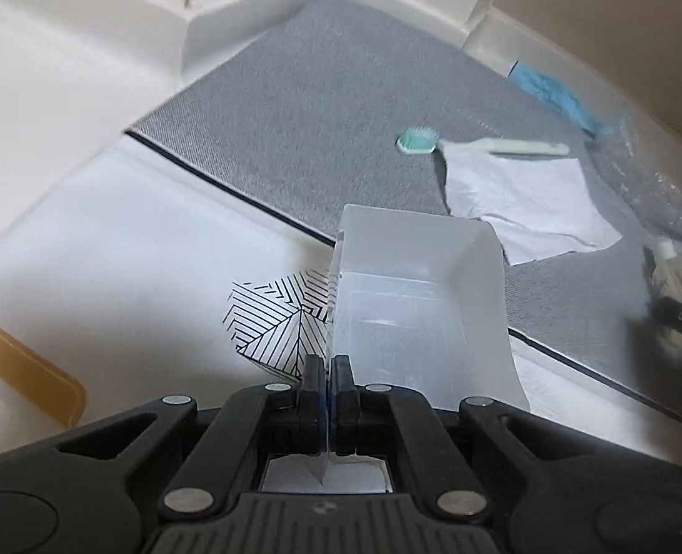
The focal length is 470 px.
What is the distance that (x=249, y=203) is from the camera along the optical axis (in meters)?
0.232

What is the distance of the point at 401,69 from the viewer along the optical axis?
35.7cm

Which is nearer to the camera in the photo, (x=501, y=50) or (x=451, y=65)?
(x=451, y=65)

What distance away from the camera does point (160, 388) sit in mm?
158

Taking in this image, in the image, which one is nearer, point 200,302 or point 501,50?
point 200,302

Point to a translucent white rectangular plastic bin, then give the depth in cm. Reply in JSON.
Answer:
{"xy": [416, 299], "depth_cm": 20.2}

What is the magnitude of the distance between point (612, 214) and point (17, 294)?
16.71 inches

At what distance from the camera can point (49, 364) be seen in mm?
146

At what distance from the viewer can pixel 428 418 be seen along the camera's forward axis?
0.090 m

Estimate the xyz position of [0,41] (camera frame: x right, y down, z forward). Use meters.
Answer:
(-0.280, -0.190, 0.267)

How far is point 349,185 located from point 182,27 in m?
0.156

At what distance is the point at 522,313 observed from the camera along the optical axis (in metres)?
0.254

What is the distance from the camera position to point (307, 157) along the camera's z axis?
266mm

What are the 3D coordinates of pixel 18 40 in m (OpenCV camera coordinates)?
(-0.264, -0.190, 0.273)

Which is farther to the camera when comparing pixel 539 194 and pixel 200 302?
pixel 539 194

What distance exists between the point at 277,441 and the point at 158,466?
3.1cm

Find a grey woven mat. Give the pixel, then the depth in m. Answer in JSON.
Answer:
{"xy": [339, 99], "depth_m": 0.309}

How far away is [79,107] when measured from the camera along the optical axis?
0.247m

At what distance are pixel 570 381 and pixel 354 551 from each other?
8.75 inches
